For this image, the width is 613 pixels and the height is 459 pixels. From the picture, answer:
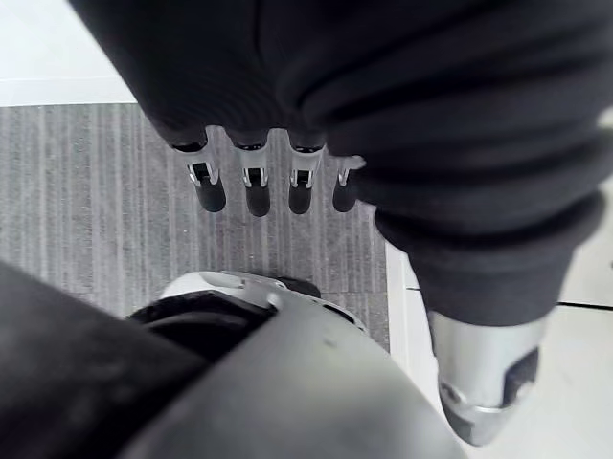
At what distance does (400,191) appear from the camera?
0.065m

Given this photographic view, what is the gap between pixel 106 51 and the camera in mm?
68

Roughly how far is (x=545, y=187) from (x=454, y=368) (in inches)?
2.25

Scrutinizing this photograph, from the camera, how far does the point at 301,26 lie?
0.168 feet

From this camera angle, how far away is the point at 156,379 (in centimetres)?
6.8

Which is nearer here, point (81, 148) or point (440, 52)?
point (440, 52)

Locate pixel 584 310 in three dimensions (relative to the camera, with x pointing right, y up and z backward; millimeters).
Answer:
(191, -52, -206)

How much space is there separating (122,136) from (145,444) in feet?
2.520

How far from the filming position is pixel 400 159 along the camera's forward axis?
0.206ft

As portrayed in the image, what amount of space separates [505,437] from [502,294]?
1.182 feet

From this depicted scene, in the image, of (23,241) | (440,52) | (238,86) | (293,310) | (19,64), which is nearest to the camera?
(440,52)

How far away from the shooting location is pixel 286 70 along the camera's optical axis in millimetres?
62

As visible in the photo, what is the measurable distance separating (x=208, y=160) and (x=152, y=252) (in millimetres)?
584

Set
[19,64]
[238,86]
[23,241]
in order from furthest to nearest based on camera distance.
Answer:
[23,241], [19,64], [238,86]

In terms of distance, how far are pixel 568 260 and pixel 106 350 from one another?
10.6cm

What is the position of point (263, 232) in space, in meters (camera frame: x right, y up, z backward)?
(-0.119, 0.011, -0.663)

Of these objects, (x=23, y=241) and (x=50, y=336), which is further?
(x=23, y=241)

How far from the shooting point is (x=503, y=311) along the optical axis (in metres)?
0.069

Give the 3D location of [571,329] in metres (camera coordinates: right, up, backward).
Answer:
(0.192, -0.069, -0.218)

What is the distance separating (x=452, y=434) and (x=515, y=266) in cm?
9.7

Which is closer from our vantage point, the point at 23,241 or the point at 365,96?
the point at 365,96

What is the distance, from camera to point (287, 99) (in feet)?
0.231

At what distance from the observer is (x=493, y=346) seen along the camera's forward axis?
7.6 centimetres
